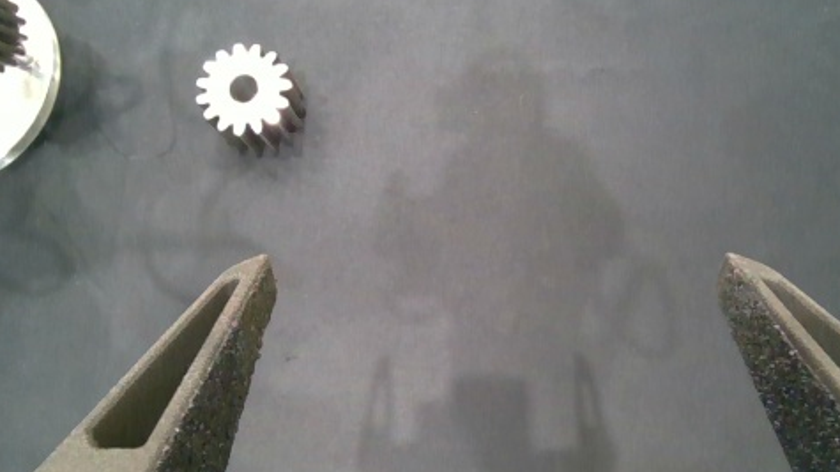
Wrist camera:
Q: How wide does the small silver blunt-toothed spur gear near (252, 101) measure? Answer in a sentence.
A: The span of the small silver blunt-toothed spur gear near (252, 101) from edge to edge is 5.2 centimetres.
